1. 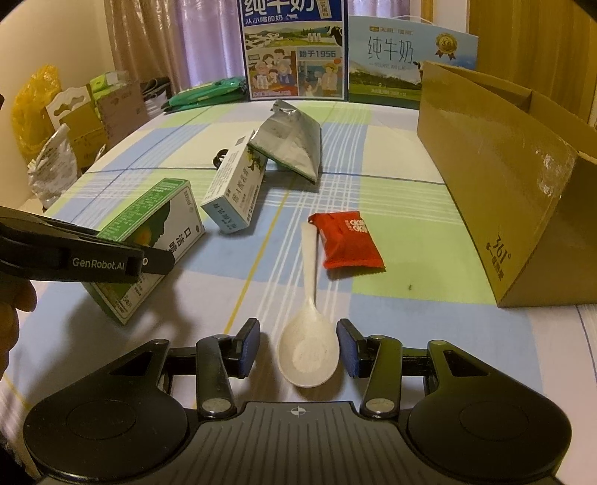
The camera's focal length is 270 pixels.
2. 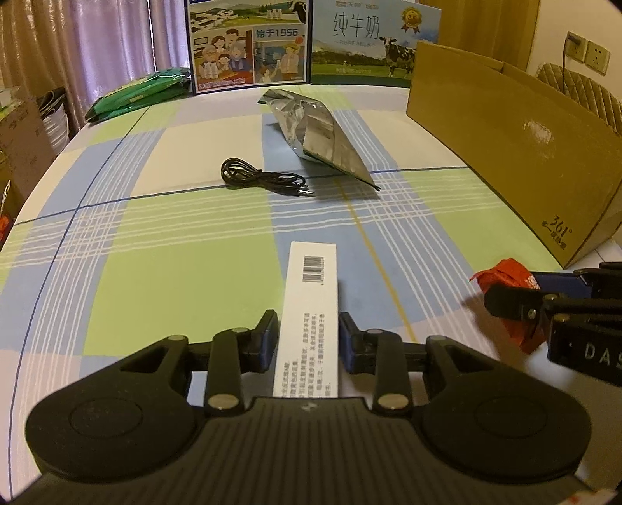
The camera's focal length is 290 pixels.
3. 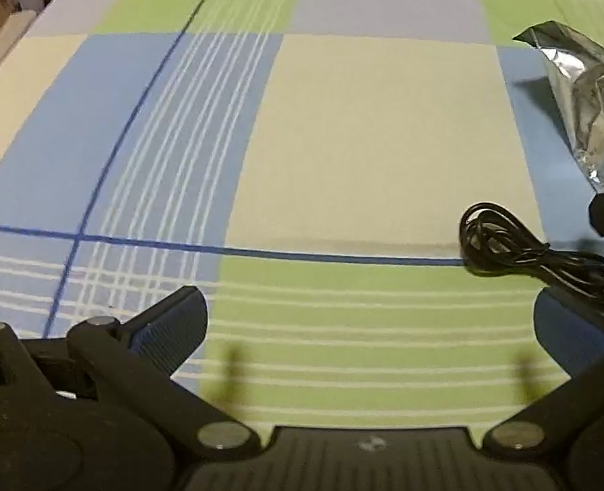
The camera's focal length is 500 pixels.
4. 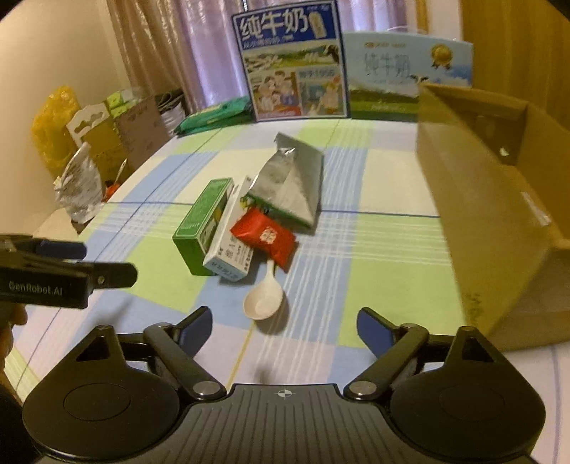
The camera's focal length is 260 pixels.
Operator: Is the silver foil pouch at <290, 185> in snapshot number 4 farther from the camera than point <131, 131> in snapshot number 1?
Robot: No
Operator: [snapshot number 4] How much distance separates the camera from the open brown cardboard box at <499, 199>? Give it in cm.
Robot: 13.4 cm
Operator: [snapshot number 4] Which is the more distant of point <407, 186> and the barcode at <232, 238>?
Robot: Point <407, 186>
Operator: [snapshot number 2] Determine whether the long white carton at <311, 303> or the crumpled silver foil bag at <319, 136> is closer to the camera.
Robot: The long white carton
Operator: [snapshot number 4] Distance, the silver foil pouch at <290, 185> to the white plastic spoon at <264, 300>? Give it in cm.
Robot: 14.0 cm
